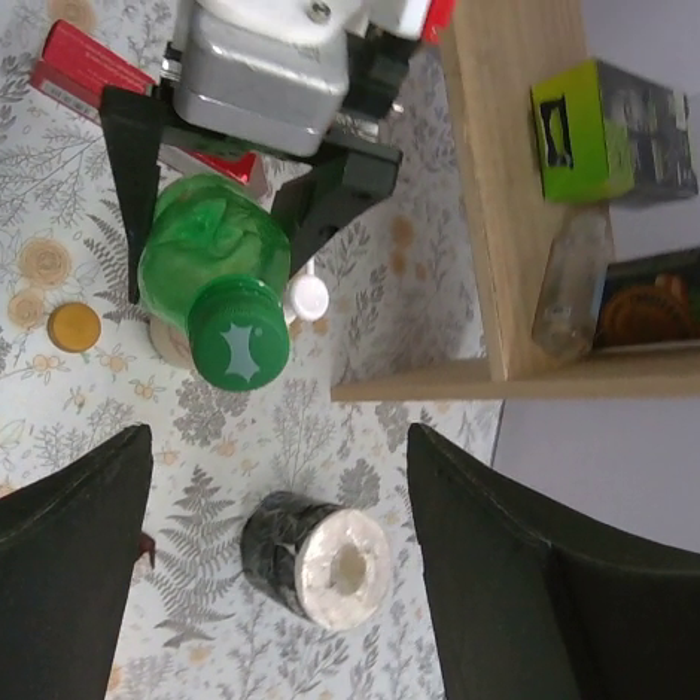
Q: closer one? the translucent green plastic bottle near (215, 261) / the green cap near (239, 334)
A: The green cap
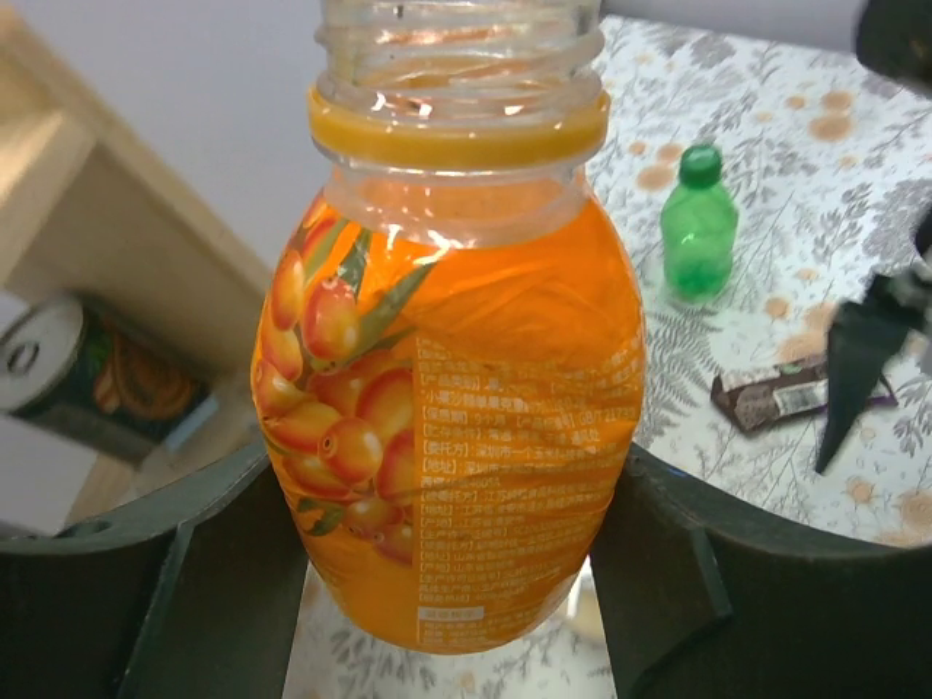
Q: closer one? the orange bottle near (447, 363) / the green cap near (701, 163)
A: The orange bottle
